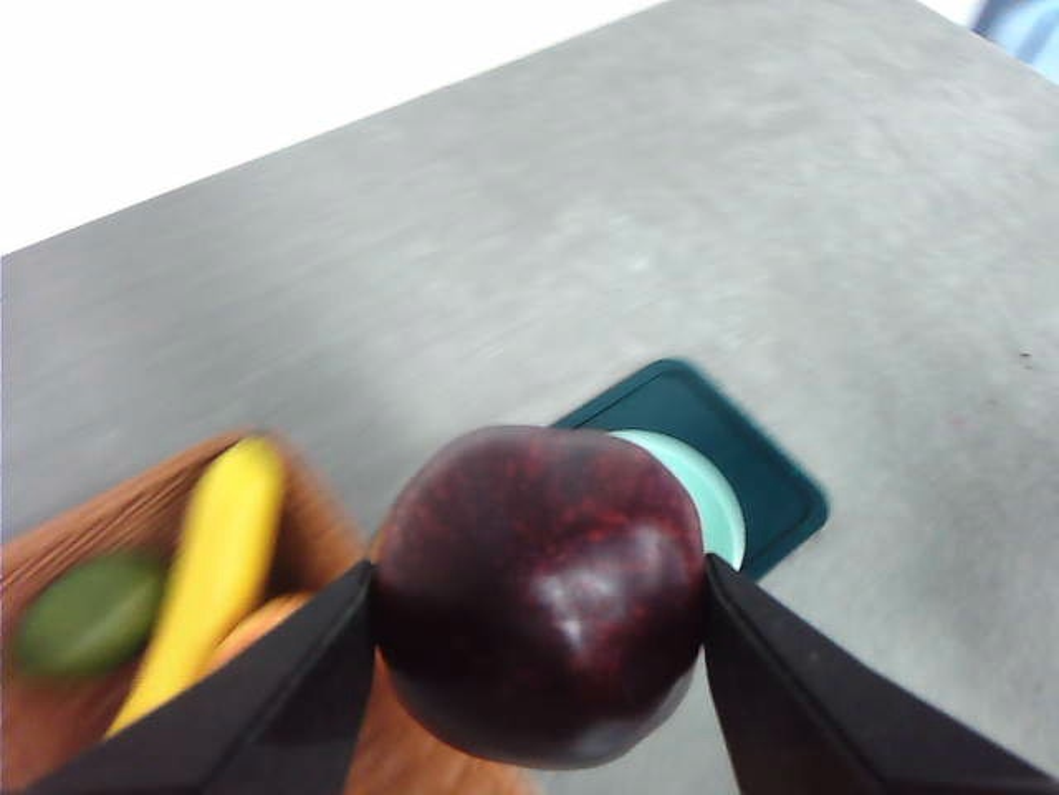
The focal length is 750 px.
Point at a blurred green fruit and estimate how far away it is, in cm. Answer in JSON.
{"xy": [91, 611], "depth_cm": 37.3}
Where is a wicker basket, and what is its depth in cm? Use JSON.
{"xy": [67, 563], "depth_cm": 39.5}
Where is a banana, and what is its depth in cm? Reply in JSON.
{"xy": [214, 563], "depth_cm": 38.5}
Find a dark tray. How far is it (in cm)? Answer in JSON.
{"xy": [768, 481], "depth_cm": 51.6}
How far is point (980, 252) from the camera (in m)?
0.662
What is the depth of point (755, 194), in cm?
67.9
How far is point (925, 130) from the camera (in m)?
0.752
